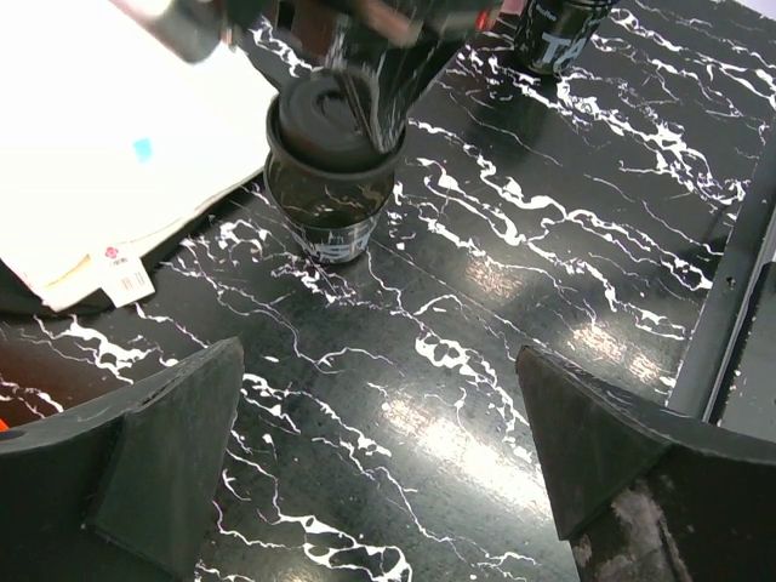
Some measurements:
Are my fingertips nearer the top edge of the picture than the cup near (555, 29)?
No.

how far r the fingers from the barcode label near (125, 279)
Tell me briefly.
0.294m away.

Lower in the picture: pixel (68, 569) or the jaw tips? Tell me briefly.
In the picture, pixel (68, 569) appears lower than the jaw tips.

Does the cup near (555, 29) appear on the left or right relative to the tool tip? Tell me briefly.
Right, judging by the image.

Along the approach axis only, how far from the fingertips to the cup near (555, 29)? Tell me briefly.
0.385m or so.

